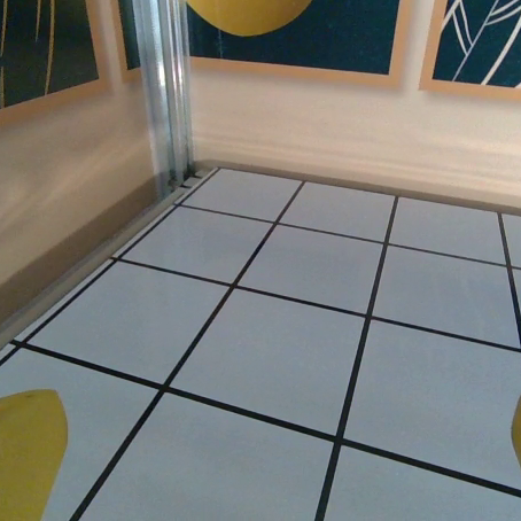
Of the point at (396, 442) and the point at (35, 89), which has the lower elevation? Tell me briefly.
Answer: Of the point at (396, 442) and the point at (35, 89), the point at (396, 442) is lower.
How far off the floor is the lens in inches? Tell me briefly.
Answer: The lens's height over the floor is 8.0 in.
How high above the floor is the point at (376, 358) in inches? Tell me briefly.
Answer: Relative to the floor, the height of the point at (376, 358) is 0.0 in.
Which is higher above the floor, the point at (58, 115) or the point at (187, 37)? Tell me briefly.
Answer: Of the point at (58, 115) and the point at (187, 37), the point at (187, 37) is higher.
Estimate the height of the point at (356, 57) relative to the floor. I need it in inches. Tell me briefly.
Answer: Measured up from the floor, the point at (356, 57) is at 4.9 in.
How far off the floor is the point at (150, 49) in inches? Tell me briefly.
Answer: The point at (150, 49) is 4.9 in above the floor.
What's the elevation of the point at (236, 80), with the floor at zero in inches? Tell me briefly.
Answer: The point at (236, 80) is 3.6 in above the floor.
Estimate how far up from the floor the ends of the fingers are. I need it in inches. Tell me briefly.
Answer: The fingertips are 4.9 in off the floor.
